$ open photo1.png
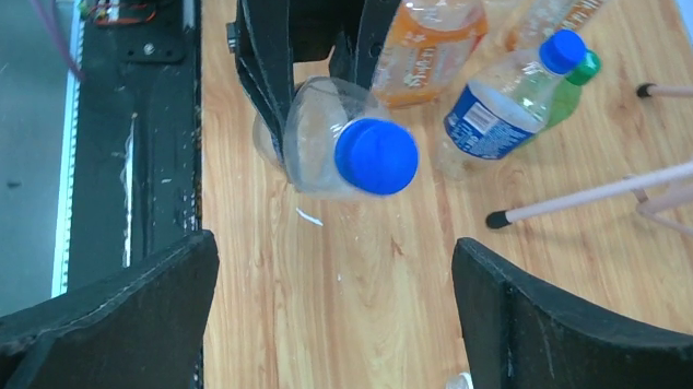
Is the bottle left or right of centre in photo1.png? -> right
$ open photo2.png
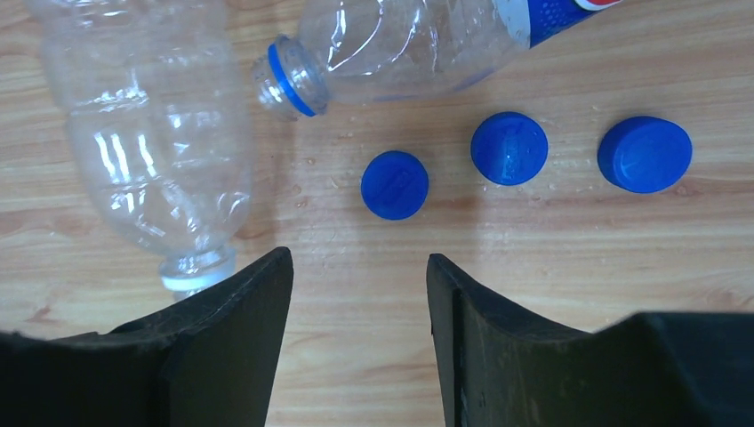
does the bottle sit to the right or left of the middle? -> left
